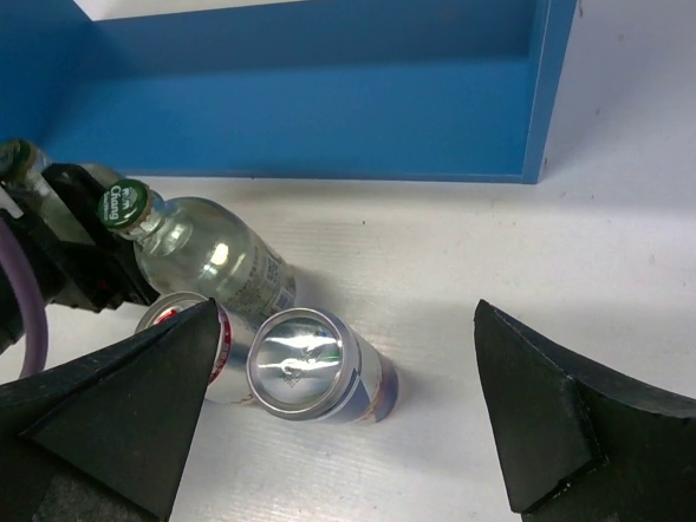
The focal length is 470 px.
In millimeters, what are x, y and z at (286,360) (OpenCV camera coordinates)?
(-27, 44, 205)

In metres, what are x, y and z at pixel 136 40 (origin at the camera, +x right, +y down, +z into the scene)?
(-0.234, -0.244, 0.515)

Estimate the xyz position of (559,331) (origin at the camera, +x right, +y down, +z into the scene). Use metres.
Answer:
(0.142, 0.047, 0.308)

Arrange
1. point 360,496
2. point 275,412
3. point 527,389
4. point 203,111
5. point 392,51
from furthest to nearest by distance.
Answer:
point 203,111 → point 392,51 → point 360,496 → point 275,412 → point 527,389

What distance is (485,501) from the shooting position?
28.6 centimetres

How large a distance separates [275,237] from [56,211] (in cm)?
16.8

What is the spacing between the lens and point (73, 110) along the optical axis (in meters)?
0.500

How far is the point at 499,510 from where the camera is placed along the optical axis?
28.2 cm

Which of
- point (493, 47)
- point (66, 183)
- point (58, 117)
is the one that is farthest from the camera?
point (58, 117)

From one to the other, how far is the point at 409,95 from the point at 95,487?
37.2 centimetres

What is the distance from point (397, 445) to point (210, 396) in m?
0.139

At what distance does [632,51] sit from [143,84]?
460 mm

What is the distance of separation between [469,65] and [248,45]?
22.4 centimetres

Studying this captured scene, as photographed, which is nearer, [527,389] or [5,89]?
[527,389]

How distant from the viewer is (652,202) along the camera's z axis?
320 mm

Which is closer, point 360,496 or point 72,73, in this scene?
point 360,496

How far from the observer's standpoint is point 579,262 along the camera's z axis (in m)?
0.319

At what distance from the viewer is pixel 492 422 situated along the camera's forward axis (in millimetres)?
127

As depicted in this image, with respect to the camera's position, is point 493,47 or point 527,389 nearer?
point 527,389

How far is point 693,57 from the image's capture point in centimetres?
34.9

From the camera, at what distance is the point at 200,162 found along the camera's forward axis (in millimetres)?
429

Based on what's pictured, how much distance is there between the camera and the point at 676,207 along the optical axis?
31.5cm

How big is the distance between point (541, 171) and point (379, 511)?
0.879 ft
